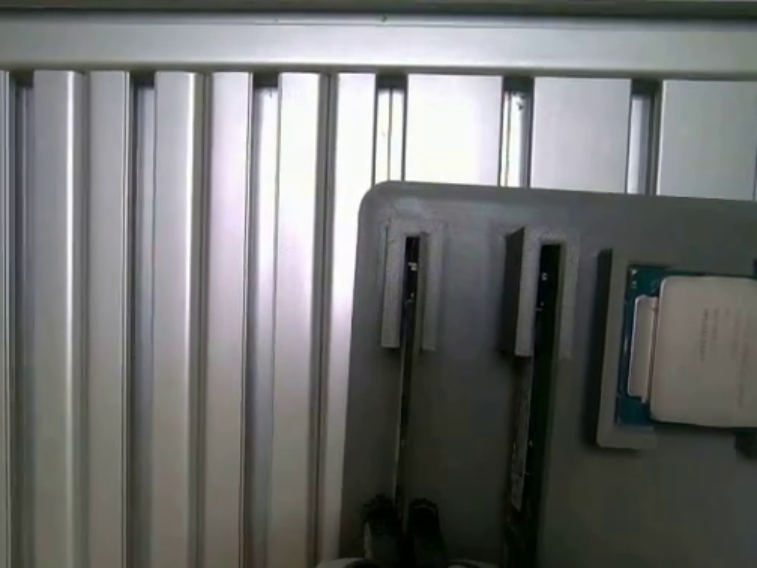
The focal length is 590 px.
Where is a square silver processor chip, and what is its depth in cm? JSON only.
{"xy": [723, 329], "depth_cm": 16.2}
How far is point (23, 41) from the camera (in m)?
0.189
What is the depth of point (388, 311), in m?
0.160
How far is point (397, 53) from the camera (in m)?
0.184
